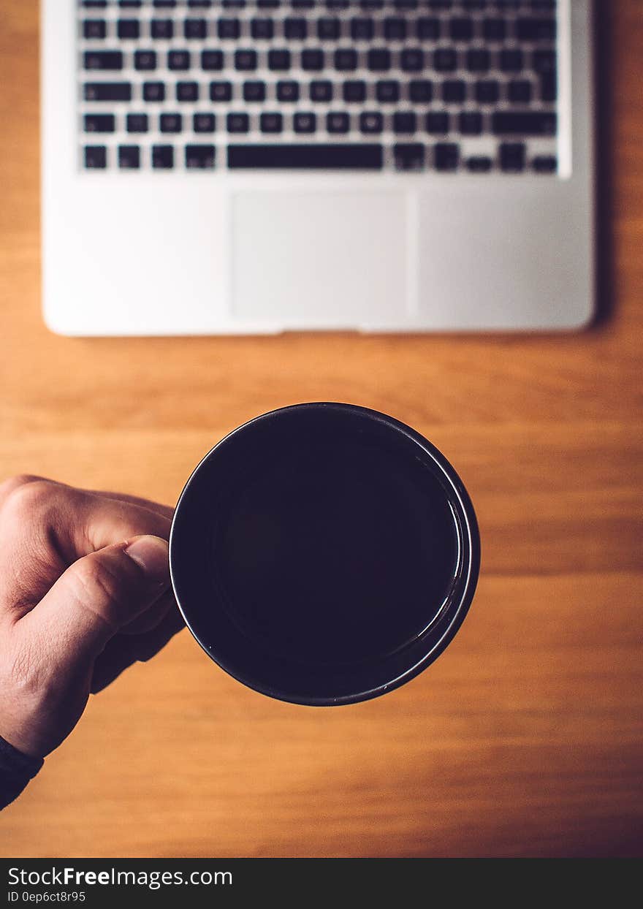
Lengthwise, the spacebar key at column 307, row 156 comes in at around 8.3 cm.
